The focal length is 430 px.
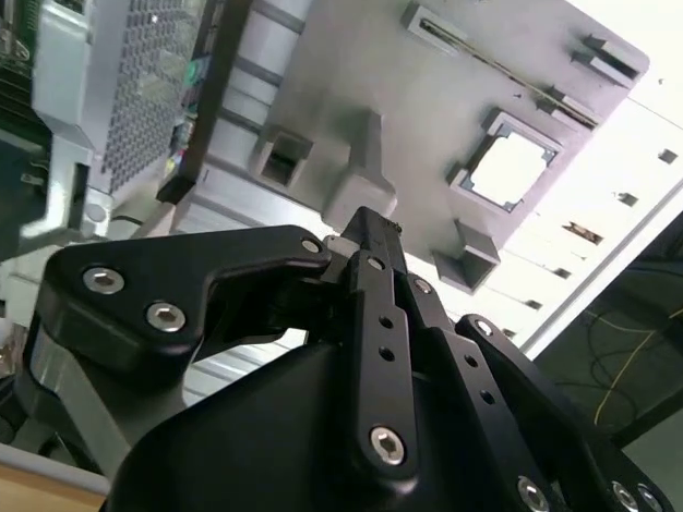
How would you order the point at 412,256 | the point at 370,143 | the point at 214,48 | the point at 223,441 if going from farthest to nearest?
1. the point at 412,256
2. the point at 214,48
3. the point at 370,143
4. the point at 223,441

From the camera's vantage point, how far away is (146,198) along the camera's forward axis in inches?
11.40

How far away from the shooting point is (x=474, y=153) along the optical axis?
32.3 cm

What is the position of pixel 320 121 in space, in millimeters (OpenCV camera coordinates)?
(-16, -99, 319)

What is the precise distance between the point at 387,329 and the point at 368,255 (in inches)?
1.45

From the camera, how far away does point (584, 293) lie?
1.282ft

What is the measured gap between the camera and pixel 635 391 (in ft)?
5.143

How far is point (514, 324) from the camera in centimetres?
41.3

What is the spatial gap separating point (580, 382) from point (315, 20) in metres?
1.665

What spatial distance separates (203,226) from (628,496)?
0.353 meters

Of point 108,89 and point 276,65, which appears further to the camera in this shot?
point 276,65

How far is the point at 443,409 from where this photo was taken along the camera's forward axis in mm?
87

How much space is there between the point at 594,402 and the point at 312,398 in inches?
73.77

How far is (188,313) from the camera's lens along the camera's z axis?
75mm

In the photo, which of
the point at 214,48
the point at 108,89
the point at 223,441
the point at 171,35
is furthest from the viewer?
the point at 214,48

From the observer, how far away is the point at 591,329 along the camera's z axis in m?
1.415

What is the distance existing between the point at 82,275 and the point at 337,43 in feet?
0.874

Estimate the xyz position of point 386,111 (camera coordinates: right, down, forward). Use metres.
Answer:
(0.033, -0.104, 0.311)

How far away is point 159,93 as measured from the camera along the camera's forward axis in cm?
23.0

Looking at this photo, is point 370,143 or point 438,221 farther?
point 438,221

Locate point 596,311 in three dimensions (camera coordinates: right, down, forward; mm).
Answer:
(810, 175, 1361)

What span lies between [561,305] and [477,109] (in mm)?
209
